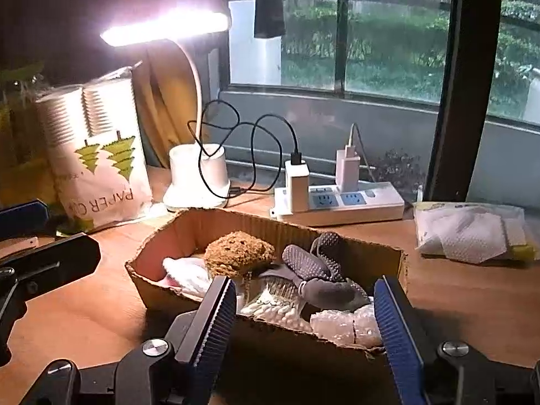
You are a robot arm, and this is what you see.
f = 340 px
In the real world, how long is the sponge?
7.3 cm
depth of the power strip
48.8 cm
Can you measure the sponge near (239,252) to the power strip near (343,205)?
20.1 cm
